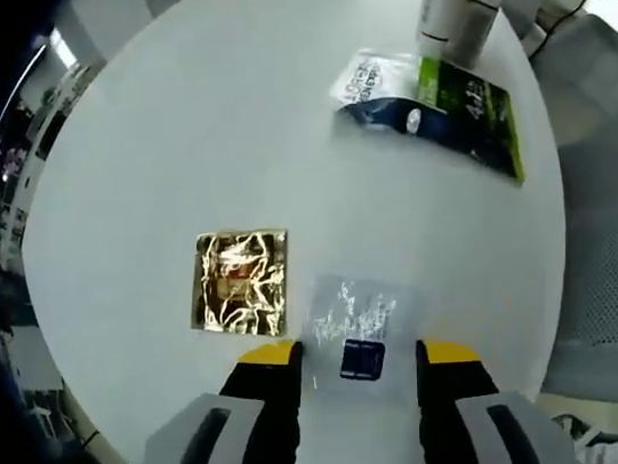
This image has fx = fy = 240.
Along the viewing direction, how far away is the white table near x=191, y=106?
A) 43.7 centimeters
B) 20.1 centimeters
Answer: B) 20.1 centimeters
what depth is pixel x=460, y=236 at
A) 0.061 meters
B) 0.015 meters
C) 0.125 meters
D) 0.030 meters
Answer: C) 0.125 meters
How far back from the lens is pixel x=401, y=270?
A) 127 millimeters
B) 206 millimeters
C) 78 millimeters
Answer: A) 127 millimeters
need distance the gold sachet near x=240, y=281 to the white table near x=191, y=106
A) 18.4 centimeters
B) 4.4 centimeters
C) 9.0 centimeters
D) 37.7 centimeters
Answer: A) 18.4 centimeters
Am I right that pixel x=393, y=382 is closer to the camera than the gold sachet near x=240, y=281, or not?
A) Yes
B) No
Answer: A) Yes
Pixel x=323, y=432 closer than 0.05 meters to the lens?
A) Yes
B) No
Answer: B) No
